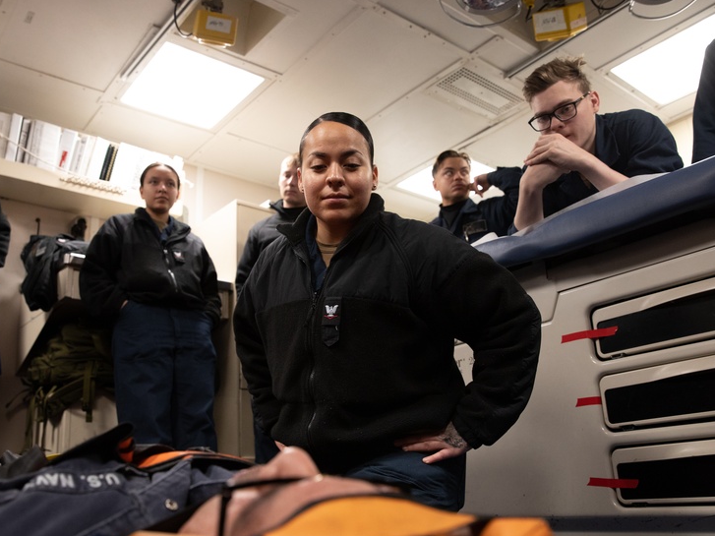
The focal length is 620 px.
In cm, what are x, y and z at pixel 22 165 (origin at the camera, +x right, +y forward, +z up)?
(-218, 395, 67)

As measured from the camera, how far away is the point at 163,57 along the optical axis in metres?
3.92

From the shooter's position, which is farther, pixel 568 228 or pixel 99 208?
pixel 99 208

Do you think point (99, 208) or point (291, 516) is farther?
point (99, 208)

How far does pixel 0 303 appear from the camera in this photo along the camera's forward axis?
3.94 metres

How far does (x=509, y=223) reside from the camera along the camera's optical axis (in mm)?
3025

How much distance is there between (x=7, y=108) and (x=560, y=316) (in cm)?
409

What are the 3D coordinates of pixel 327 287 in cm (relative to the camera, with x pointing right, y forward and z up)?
(-7, 155, -5)

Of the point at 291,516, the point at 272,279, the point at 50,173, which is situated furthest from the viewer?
the point at 50,173

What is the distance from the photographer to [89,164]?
168 inches

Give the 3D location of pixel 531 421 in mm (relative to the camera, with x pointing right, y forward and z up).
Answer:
(536, 1940, -475)

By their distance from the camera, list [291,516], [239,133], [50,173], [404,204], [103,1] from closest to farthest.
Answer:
[291,516]
[103,1]
[50,173]
[239,133]
[404,204]

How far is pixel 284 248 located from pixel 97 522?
1.13 meters

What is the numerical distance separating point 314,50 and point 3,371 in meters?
2.83

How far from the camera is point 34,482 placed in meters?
0.72

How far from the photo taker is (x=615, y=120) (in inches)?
90.6

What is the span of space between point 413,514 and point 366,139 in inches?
51.9

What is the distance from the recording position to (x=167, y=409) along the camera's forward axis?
2.91 metres

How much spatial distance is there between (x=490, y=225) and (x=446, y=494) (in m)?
1.93

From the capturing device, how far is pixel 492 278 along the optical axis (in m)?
1.49

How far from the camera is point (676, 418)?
64.5 inches

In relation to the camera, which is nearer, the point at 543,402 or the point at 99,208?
the point at 543,402

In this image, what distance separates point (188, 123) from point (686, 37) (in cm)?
343
